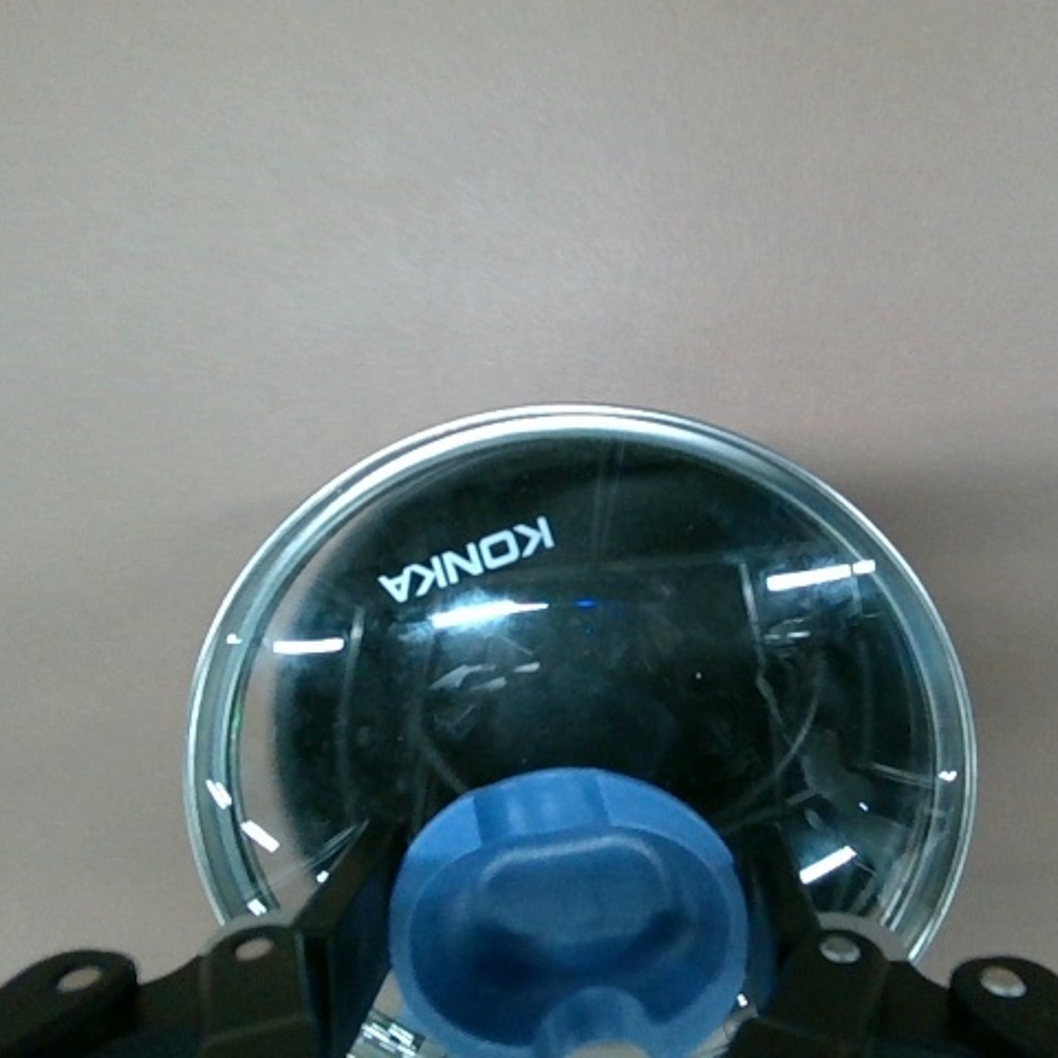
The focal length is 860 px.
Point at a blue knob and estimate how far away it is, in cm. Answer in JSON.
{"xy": [576, 904], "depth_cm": 13.9}
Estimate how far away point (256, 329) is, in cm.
28.2
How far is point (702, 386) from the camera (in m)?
0.287
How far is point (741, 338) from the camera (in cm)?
28.4
